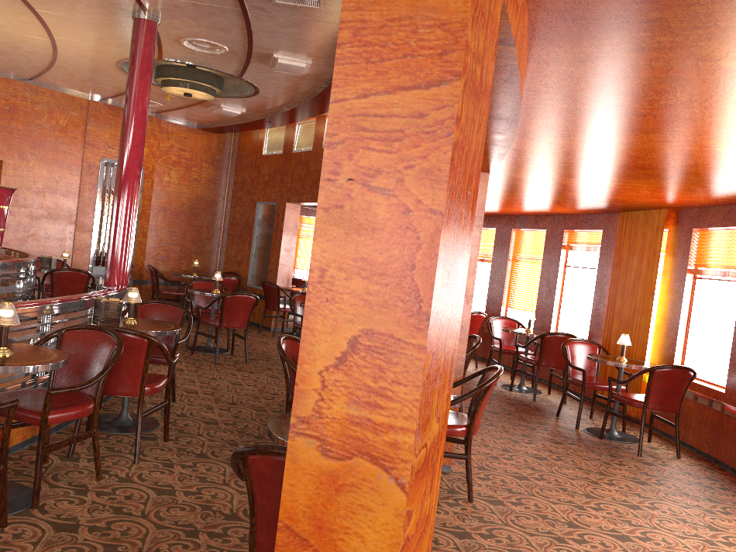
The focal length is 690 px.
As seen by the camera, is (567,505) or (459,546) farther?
(567,505)

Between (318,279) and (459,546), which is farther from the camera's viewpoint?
(459,546)

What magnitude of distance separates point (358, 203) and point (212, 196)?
11.2 m

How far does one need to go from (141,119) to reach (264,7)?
1.47 metres

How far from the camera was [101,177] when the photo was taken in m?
10.4

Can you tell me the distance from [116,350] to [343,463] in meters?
2.68

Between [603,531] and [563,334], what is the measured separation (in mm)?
3883

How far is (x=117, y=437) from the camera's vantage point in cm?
455

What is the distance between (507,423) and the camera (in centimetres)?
642

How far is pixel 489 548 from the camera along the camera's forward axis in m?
3.50

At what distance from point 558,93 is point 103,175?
897 cm

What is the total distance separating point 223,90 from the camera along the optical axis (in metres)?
8.93

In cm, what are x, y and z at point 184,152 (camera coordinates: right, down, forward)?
(-309, -208, 1158)

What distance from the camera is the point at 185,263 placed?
1186 centimetres

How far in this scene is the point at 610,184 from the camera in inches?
227

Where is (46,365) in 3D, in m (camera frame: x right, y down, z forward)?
(-1.49, 0.41, 3.19)

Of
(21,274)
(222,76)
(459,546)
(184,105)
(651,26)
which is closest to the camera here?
(651,26)

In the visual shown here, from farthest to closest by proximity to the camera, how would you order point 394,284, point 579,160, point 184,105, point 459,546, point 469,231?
point 184,105
point 579,160
point 459,546
point 469,231
point 394,284

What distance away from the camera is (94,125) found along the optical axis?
1028cm

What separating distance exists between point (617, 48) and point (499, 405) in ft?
17.4

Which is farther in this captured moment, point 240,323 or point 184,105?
point 184,105

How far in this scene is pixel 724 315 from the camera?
615cm

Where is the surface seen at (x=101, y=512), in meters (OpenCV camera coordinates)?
(-1.30, 1.15, 3.36)
